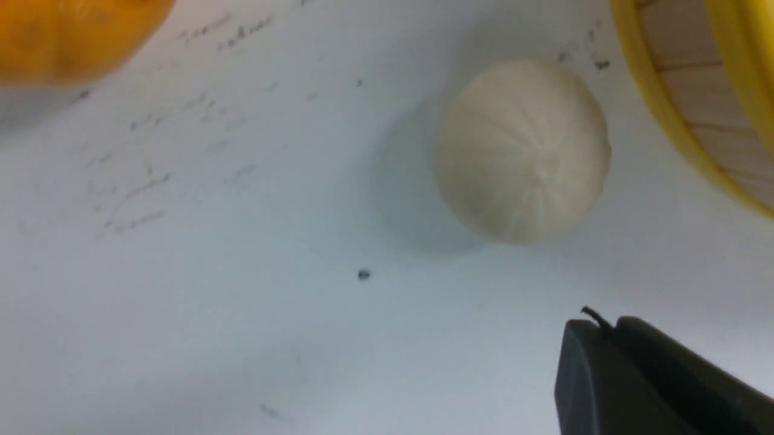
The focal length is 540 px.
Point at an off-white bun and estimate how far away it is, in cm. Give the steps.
Pixel: (522, 151)
Endpoints: (522, 59), (522, 243)
Span in the image = 243 - 59 = 184 px
Physical span: about 5.3 cm
Distance = focal length * physical span / span in the image = 540 * 5.3 / 184 = 15.6 cm
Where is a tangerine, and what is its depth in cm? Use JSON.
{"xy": [67, 35], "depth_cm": 12.7}
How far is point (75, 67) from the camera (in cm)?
13.5
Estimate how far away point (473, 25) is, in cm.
17.5
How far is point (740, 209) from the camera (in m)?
0.188
